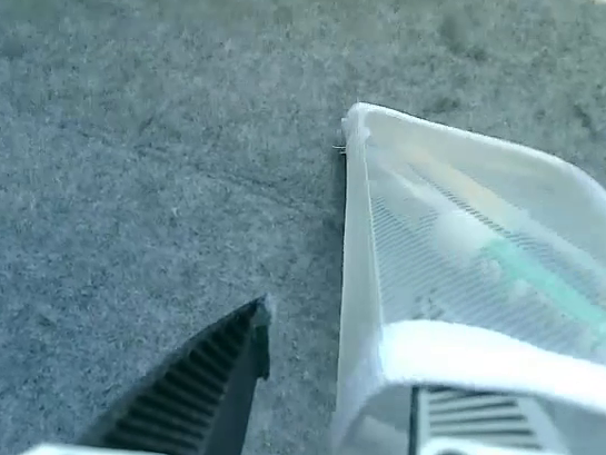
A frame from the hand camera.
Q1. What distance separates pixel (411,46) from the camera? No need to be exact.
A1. Somewhere near 12 inches.

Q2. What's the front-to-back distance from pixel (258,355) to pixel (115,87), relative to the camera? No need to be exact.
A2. My estimate is 7 inches.

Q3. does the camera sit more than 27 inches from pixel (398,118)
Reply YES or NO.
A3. NO

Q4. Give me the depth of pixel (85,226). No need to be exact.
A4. Maybe 11 inches.

